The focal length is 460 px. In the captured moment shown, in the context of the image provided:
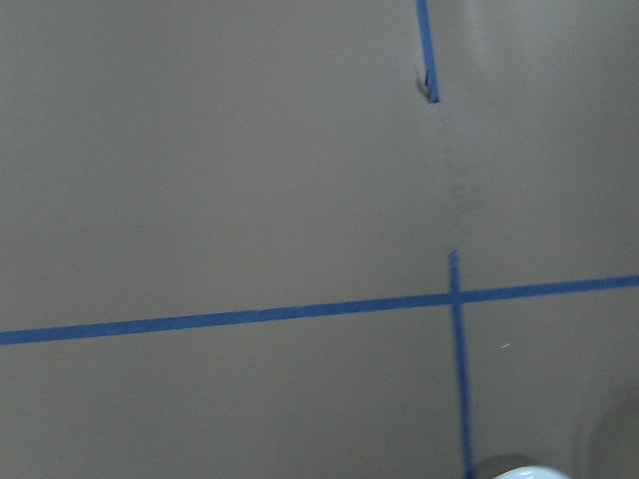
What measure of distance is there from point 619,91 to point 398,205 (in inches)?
9.91

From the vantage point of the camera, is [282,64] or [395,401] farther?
[282,64]

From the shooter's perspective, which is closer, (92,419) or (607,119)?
(92,419)

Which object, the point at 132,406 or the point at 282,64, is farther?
the point at 282,64

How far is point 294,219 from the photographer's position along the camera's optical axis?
1.291ft

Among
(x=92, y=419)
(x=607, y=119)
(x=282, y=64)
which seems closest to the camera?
(x=92, y=419)

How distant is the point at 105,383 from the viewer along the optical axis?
0.359 metres

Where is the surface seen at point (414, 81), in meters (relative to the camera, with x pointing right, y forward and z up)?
(0.087, 0.424, 0.147)

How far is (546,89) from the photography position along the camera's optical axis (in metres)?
0.437

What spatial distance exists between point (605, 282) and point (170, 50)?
43.7 centimetres

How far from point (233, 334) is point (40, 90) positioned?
10.22 inches

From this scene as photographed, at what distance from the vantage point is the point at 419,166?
1.352 ft

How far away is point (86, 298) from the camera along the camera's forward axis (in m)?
0.367

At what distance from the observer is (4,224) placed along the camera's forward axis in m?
0.368

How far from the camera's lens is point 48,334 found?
1.181 feet

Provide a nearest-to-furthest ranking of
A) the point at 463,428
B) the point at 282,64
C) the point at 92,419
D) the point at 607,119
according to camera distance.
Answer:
1. the point at 92,419
2. the point at 463,428
3. the point at 282,64
4. the point at 607,119

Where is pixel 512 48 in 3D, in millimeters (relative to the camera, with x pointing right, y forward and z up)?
(184, 441, 184)

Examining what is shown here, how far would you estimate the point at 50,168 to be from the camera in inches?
14.86

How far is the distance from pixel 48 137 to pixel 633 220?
52.1 cm

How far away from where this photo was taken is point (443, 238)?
40.5 centimetres

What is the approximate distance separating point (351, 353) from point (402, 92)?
0.237 meters

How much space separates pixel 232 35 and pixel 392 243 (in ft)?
0.763

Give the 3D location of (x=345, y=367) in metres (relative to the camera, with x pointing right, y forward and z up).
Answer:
(0.022, 0.381, -0.104)
